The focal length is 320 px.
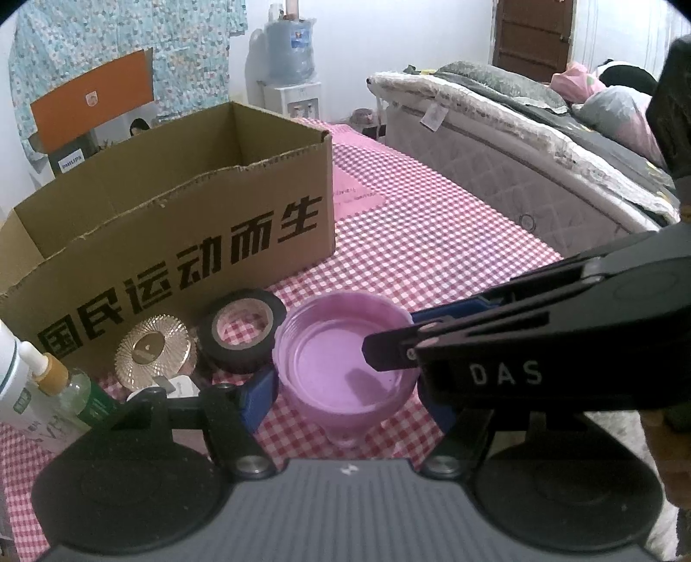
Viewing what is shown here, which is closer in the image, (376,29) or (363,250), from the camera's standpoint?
(363,250)

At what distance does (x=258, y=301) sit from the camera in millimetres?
227

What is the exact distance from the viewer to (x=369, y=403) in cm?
14.2

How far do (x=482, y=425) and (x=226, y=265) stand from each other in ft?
0.631

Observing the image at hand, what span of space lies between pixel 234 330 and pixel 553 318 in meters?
0.211

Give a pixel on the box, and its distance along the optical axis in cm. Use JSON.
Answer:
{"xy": [173, 242], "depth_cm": 17.6}

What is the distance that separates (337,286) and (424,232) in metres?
0.109

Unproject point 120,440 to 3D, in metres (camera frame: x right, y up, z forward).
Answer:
(-0.054, -0.034, 0.056)

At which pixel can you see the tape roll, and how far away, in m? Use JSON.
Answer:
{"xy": [244, 335], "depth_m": 0.223}

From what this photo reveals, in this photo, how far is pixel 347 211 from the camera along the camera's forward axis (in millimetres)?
329

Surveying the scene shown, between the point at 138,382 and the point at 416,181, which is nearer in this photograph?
the point at 138,382

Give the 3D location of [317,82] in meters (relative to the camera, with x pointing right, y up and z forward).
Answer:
(-0.176, 1.150, 1.473)

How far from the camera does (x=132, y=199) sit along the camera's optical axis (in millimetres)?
305

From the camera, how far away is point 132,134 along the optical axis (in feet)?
2.709

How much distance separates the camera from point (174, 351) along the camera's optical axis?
16.3 centimetres

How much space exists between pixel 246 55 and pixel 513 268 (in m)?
1.823

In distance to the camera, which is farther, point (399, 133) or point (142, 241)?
point (399, 133)

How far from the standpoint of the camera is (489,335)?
7.5 cm

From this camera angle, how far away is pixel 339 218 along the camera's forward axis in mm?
321

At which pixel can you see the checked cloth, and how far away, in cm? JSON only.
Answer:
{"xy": [432, 242], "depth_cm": 29.3}
